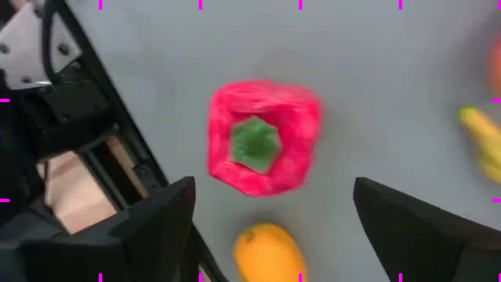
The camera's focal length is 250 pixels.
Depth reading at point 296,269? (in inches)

8.2

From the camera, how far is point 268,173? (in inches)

5.5

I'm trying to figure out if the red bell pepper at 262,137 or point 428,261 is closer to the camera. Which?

point 428,261

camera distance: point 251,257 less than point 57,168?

yes

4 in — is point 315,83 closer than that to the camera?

no

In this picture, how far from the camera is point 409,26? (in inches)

6.4

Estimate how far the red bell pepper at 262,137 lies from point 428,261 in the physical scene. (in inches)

3.5

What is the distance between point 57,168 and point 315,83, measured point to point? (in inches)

11.1

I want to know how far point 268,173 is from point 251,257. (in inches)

3.9

